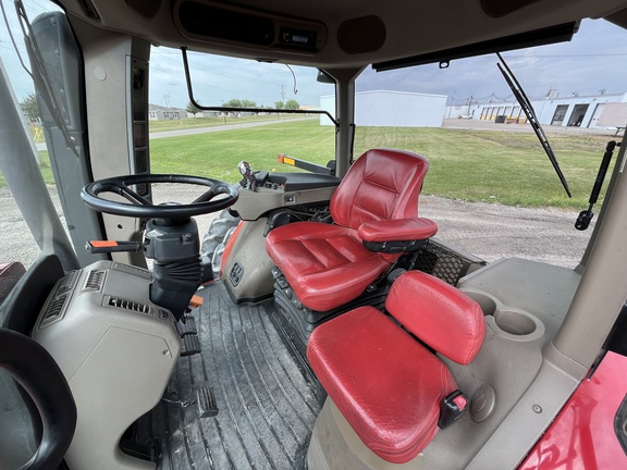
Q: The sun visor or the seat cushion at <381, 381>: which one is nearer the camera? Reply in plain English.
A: Comparing the sun visor and the seat cushion at <381, 381>, the smaller distance from the camera belongs to the seat cushion.
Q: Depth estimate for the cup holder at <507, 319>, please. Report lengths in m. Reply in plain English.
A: Seen from the camera, the cup holder at <507, 319> lies at a depth of 0.865m.
